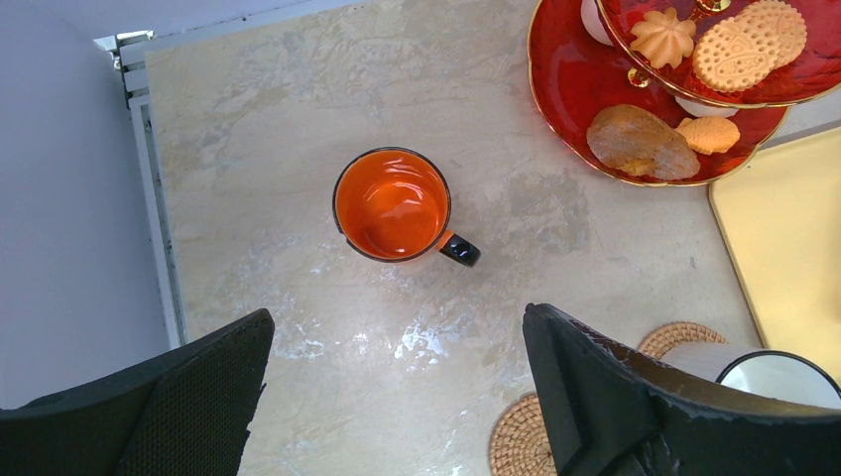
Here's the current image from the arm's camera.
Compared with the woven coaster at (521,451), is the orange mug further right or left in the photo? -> left
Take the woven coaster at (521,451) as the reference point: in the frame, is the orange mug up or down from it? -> up
